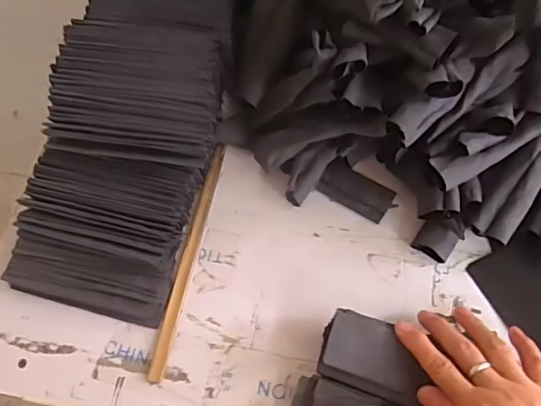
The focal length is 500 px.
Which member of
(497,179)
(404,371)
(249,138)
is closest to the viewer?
(404,371)

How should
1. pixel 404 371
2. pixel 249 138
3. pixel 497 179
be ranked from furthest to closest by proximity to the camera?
1. pixel 249 138
2. pixel 497 179
3. pixel 404 371

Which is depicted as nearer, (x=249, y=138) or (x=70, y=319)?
(x=70, y=319)

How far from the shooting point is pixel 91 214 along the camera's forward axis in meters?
0.48

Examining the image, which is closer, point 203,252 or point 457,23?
point 457,23

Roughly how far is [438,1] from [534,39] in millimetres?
96

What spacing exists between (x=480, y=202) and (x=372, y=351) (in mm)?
165

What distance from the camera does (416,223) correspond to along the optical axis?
0.51m

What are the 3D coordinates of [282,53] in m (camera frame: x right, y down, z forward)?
(0.012, -0.159, 0.537)

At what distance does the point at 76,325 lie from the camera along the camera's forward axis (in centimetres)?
46.6

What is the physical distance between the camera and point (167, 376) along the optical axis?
1.454 feet

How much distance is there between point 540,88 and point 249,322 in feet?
1.12

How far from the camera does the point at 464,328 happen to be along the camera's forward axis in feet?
1.44

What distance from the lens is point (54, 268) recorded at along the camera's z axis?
0.48 m

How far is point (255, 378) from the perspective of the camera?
1.456 ft

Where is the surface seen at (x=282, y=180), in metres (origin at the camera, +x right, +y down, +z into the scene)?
(0.012, -0.023, 0.526)

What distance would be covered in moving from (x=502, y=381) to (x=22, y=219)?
439mm

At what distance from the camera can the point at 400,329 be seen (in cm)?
42.3

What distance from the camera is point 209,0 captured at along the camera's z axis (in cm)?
52.3

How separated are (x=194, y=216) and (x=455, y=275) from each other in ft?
0.86

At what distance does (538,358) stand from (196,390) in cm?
28.2

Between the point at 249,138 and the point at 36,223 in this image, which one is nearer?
the point at 36,223

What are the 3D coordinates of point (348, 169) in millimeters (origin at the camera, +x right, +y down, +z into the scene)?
(80, -35, 521)
